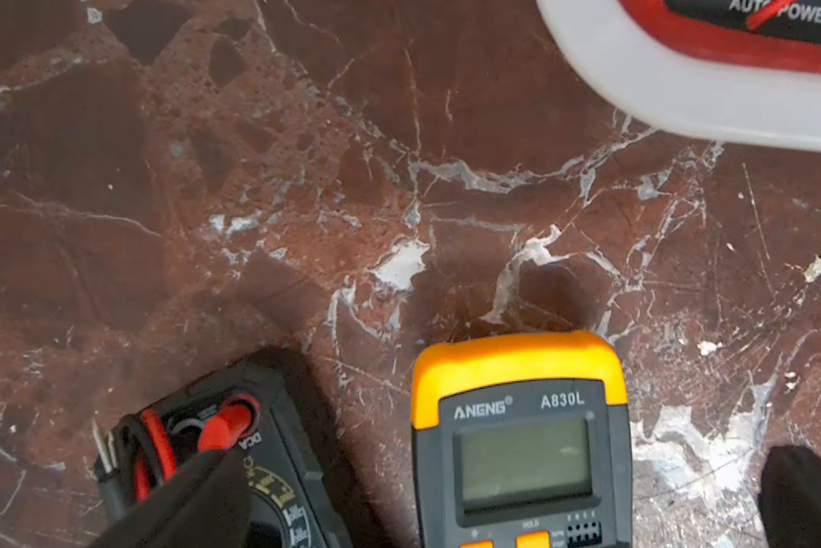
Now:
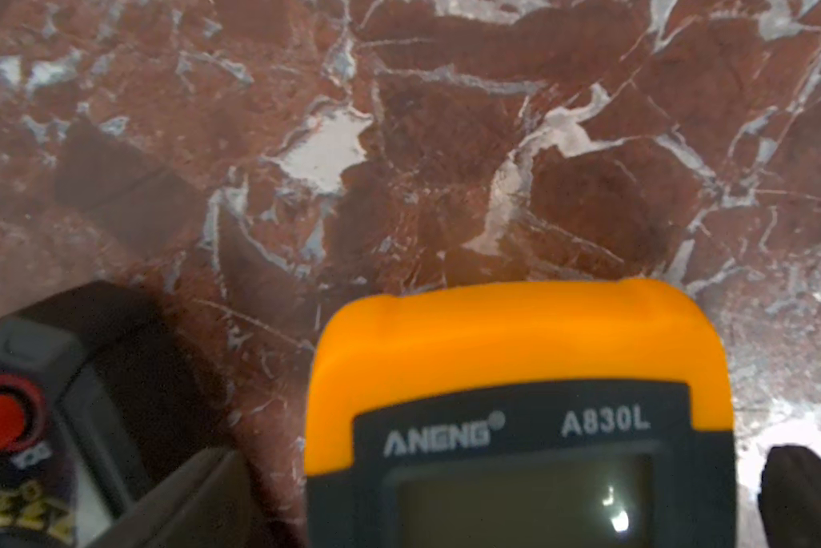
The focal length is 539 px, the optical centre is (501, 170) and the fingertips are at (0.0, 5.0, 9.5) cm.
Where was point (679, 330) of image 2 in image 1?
[599, 353]
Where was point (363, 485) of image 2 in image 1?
[444, 435]
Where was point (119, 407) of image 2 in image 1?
[299, 413]
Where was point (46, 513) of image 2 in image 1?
[256, 475]
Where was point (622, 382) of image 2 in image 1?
[570, 380]
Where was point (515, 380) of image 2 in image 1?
[516, 379]
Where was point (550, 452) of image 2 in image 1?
[535, 417]
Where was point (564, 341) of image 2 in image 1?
[540, 360]
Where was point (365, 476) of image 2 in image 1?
[445, 430]
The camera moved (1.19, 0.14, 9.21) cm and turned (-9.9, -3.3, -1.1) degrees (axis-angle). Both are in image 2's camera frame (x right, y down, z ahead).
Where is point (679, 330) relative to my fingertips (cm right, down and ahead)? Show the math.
In image 1: (599, 353)
Lens distortion: small, but non-square pixels can throw off triangulation
Depth ≈ 8.6 cm
Right of the camera ≈ 2.8 cm
Down from the camera ≈ 2.4 cm
From the fingertips = (right, down, depth) − fingertips = (2.8, 2.4, 8.6) − (0.0, 5.0, 9.5) = (2.8, -2.6, -0.9) cm
Between the fingers? no
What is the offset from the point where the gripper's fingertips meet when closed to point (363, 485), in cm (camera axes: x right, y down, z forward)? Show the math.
In image 1: (444, 435)
Lens distortion: small, but non-square pixels can throw off triangulation
Depth ≈ 8.0 cm
Right of the camera ≈ -2.1 cm
Down from the camera ≈ 4.4 cm
From the fingertips = (right, down, depth) − fingertips = (-2.1, 4.4, 8.0) − (0.0, 5.0, 9.5) = (-2.1, -0.6, -1.5) cm
Between the fingers? maybe
